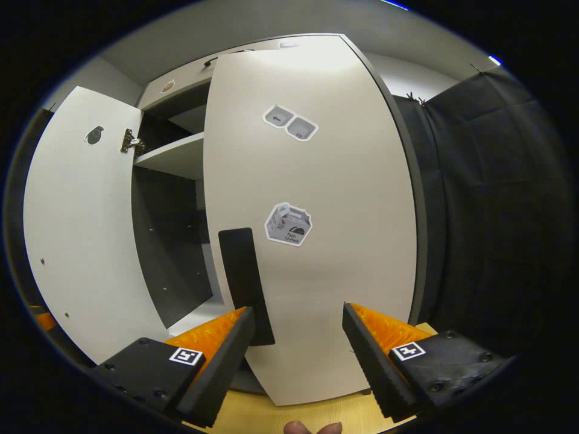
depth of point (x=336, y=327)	0.226 metres
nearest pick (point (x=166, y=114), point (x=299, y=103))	Point (x=299, y=103)
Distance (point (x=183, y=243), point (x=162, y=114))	0.409 metres
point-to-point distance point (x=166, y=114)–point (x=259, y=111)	0.332 metres
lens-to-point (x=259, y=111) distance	0.228 metres
